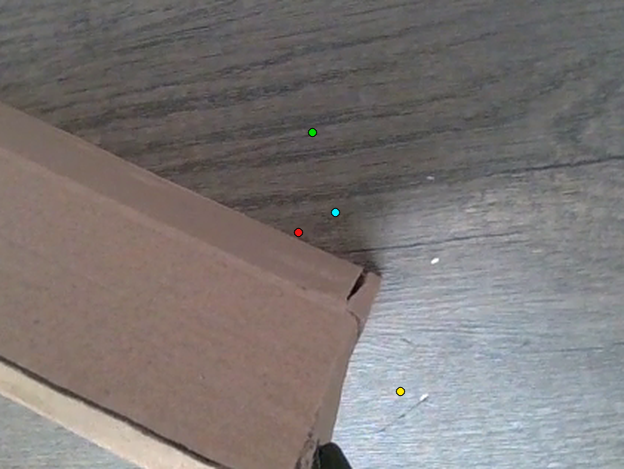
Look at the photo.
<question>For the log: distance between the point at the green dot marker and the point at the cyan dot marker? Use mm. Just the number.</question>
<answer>29</answer>
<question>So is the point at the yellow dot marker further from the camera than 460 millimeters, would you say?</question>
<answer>no</answer>
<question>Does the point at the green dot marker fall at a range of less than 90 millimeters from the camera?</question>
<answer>no</answer>
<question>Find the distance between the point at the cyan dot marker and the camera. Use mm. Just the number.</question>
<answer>204</answer>
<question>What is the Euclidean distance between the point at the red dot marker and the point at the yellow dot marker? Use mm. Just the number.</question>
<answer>68</answer>
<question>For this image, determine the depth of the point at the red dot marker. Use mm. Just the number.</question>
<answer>207</answer>
